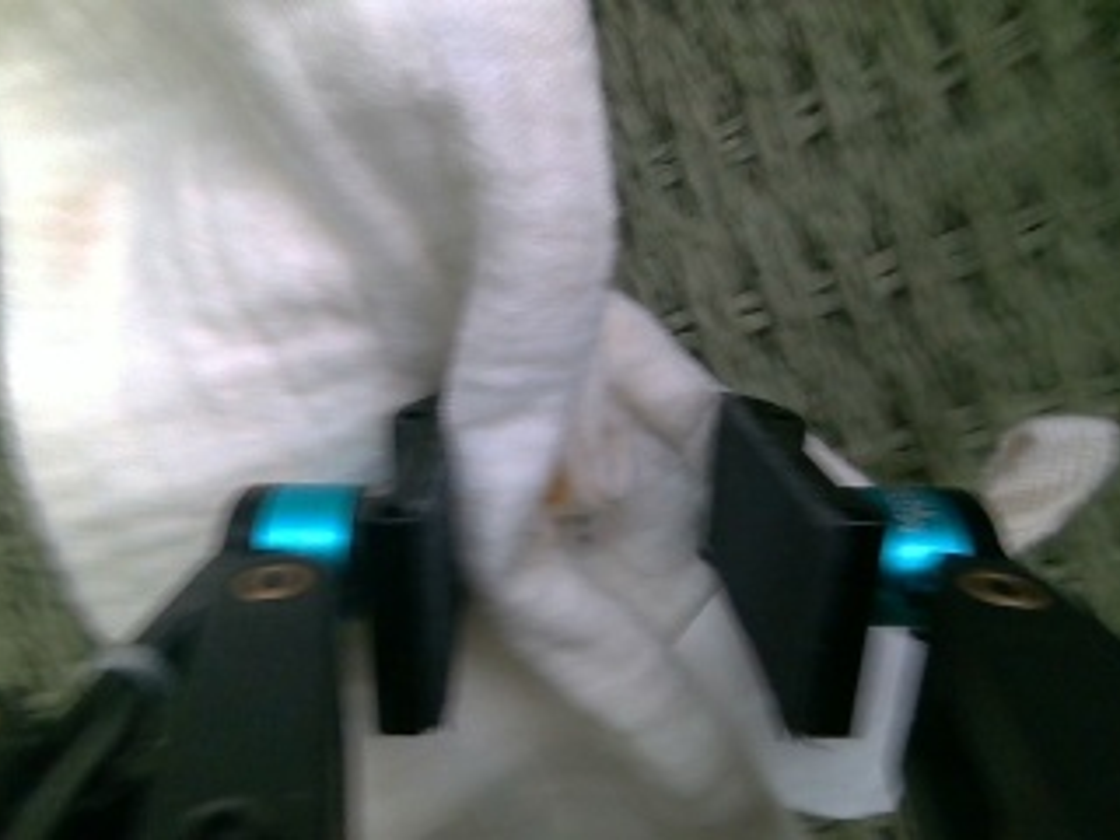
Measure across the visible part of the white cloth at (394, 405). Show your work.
Actual size ≈ 8.1 cm
Edge pixels: (45, 528), (646, 317)
Apparent size = sqrt((646 - 45)^2 + (528 - 317)^2) = 637 px
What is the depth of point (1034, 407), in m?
0.11
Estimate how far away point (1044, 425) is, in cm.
10.7
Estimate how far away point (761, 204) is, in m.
0.10
